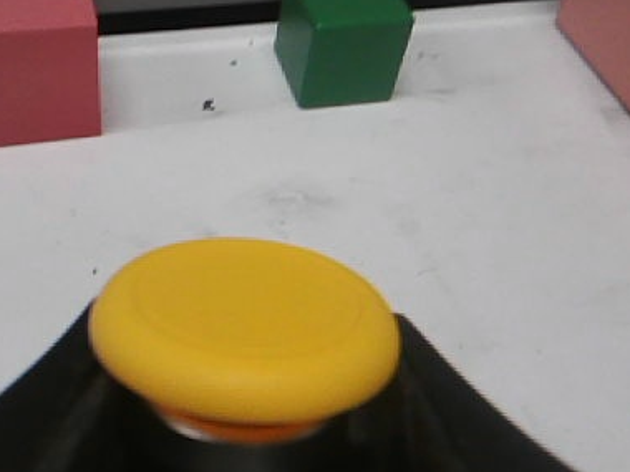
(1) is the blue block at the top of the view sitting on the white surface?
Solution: there's a block at the top on the white surface, but it's green rather than blue.
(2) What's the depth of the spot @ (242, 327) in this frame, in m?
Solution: 0.097
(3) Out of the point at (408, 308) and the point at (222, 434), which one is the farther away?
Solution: point at (408, 308)
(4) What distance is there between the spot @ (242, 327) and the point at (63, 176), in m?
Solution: 0.262
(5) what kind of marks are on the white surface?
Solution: it has small dark specks and some faint grey smudges.
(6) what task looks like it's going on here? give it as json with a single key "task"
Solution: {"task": "handling a rounded yellow object over a white surface with blocks on it"}
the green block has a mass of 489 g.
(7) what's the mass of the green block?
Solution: 489 g
